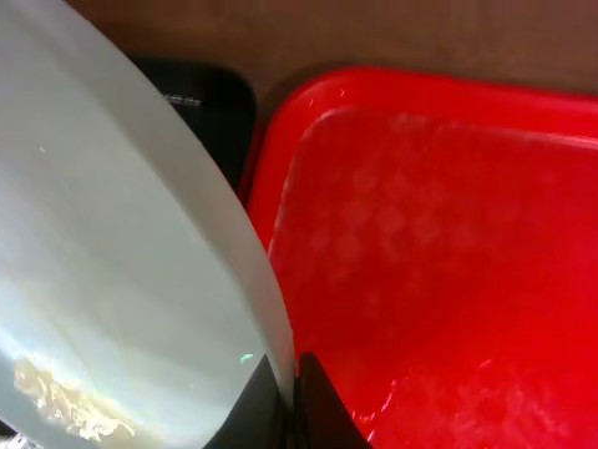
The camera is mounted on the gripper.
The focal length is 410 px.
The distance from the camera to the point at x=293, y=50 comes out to 0.240 meters.
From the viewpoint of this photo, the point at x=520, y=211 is 0.202 meters away.
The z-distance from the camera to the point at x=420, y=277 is 0.205 meters.
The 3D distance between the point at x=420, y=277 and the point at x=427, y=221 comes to 0.029 meters.
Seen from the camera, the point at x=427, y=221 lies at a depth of 0.209 meters.
